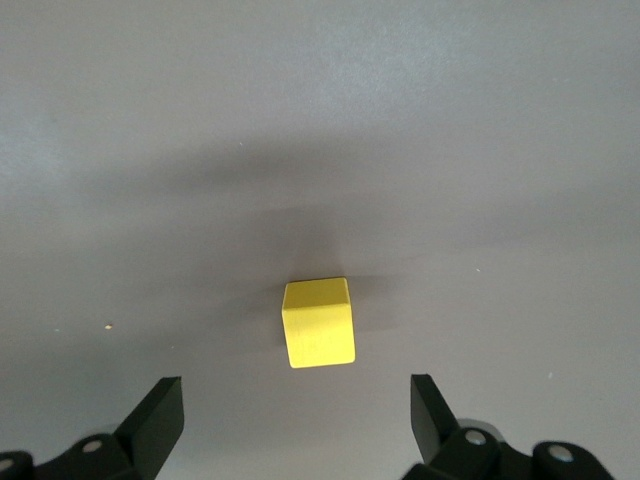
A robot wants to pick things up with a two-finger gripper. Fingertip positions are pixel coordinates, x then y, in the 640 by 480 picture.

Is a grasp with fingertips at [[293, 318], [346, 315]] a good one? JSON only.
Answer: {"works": false, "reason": "too_narrow"}

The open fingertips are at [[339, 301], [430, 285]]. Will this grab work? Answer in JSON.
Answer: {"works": false, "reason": "finger_hits_object"}

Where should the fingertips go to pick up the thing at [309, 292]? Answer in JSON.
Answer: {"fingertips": [[275, 321], [365, 312]]}

